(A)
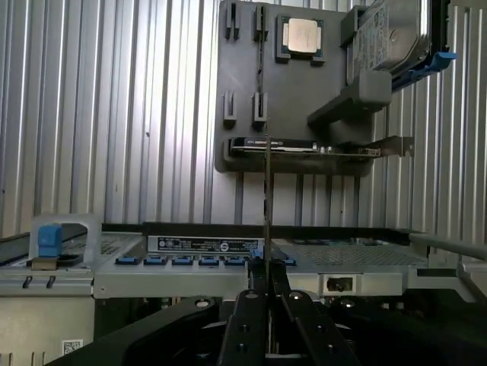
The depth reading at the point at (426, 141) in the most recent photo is 41.4 centimetres.
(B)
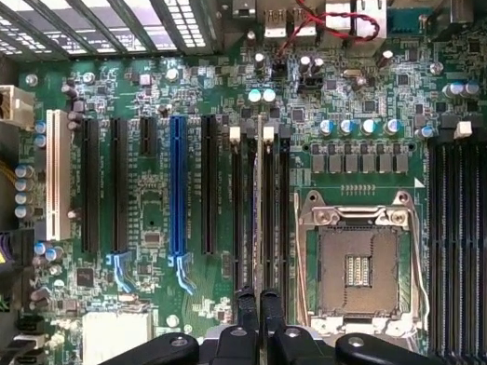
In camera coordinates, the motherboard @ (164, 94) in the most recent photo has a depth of 24.9 centimetres.
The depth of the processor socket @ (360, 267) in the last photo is 23.6 centimetres.
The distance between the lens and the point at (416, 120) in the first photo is 41.3 centimetres.
